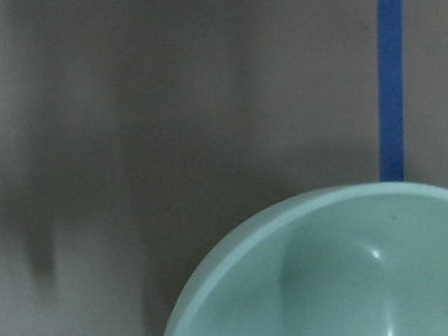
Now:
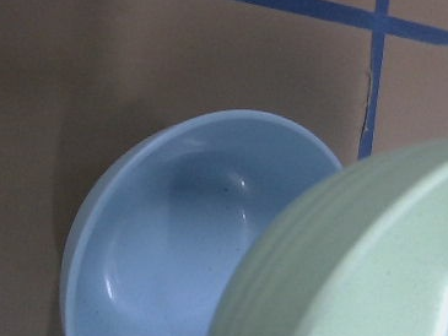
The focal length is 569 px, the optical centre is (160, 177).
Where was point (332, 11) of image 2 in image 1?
out of view
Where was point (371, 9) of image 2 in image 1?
out of view
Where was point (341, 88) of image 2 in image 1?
out of view
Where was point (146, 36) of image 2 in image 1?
out of view
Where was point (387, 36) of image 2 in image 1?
out of view
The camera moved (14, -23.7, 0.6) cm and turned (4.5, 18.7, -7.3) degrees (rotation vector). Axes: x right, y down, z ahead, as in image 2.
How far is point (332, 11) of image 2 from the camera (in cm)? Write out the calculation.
Match in image 1: out of view, so can't triangulate
Depth ≈ 29.0 cm
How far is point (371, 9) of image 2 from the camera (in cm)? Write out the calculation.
Match in image 1: out of view, so can't triangulate
Depth ≈ 30.1 cm
